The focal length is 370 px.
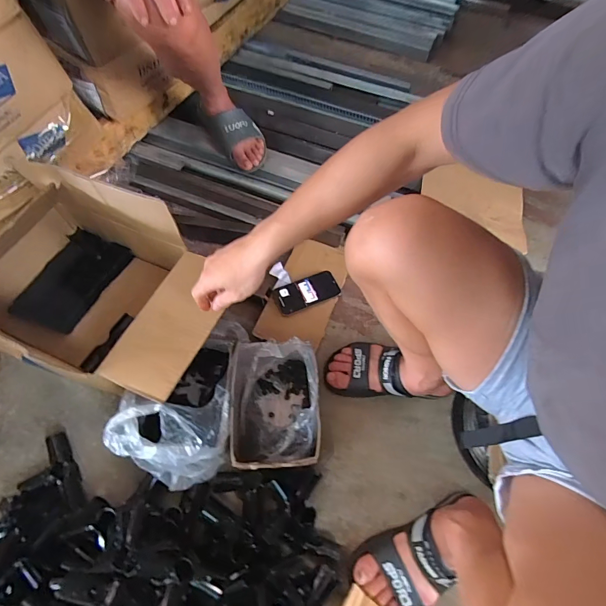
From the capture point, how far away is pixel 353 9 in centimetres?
138.3

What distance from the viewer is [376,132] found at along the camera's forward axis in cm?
39.4

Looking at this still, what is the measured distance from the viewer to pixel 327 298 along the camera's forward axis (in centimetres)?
82.2

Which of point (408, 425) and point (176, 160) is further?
point (176, 160)

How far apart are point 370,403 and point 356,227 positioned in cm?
43.9

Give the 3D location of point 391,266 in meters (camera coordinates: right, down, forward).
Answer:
(0.092, -0.039, 0.382)

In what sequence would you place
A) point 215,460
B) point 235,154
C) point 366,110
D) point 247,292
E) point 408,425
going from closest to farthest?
point 247,292, point 215,460, point 408,425, point 235,154, point 366,110

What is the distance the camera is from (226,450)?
24.78 inches

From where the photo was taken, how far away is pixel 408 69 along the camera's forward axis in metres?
1.22

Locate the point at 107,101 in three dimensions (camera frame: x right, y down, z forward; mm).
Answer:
(-424, -438, 791)

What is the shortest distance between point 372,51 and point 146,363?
1.32 metres

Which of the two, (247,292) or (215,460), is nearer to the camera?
(247,292)

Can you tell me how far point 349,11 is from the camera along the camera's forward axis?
4.524 ft

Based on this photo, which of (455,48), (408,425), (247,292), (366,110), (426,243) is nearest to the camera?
(426,243)

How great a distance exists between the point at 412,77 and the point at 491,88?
1045 millimetres

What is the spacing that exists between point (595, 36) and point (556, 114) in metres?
0.05

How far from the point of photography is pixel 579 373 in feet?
1.11

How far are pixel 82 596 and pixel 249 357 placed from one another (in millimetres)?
428

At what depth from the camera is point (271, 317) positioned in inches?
30.81

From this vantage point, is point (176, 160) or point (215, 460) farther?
point (176, 160)

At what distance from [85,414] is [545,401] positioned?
0.74m

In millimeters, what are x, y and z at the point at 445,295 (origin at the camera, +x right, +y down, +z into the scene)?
(156, -9, 399)

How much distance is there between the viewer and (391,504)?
0.65 metres
